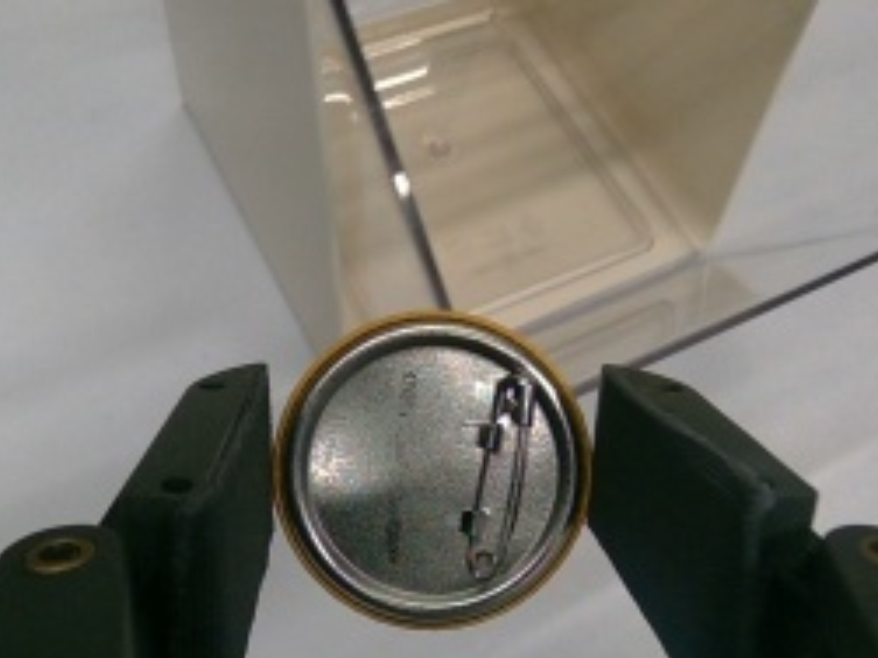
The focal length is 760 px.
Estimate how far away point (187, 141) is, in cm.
25.3
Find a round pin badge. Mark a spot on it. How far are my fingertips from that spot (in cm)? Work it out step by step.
Where the fingertips would meet: at (452, 433), depth ≈ 11.2 cm
Round pin badge: at (432, 442), depth ≈ 10.6 cm
Forward = object depth - fingertip depth = 10.6 - 11.2 = -0.6 cm
Right of the fingertips ≈ -0.3 cm
Down from the fingertips ≈ 0.1 cm
Straight-line distance = sqrt(forward^2 + right^2 + down^2) = sqrt((-0.6)^2 + (-0.3)^2 + 0.1^2) = 0.7 cm
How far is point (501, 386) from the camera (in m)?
0.106
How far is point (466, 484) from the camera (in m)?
0.106
